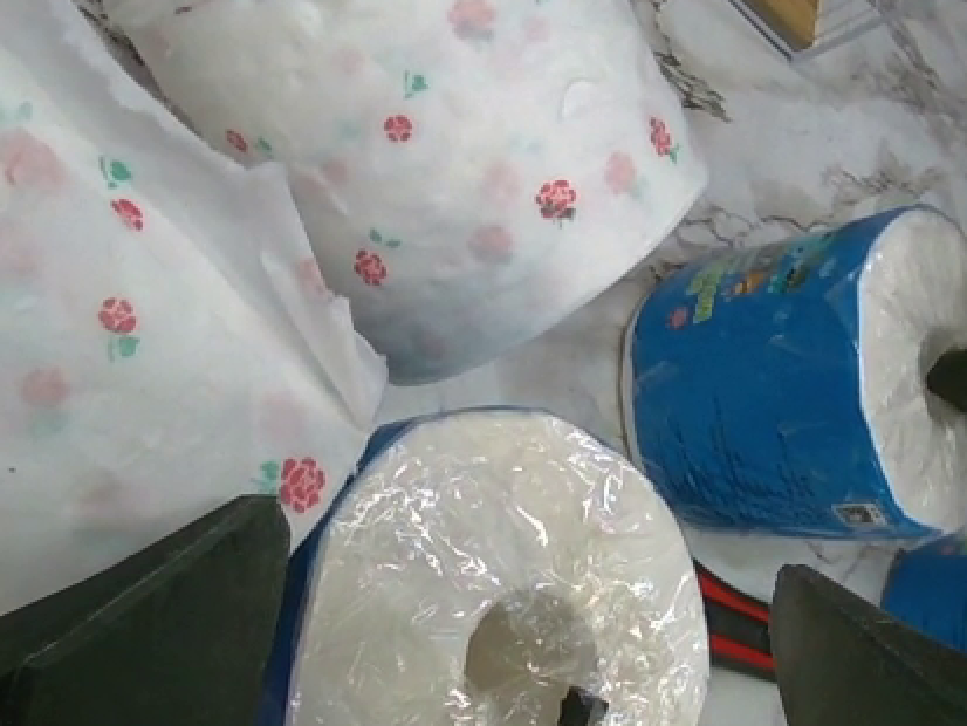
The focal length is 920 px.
Is a finger opening of 300 mm wide enough for the blue roll at 785,415? True or false?
Answer: True
When the blue roll at 785,415 is moved to the red-and-black utility knife at 738,619, is the motion up or down in the image?
Answer: Down
Which side of the image should the blue roll at 785,415 move toward to become horizontally centred?
Answer: Left
which way should the red-and-black utility knife at 738,619 move sideways to be horizontally centered in the image? one word please.
Answer: Left
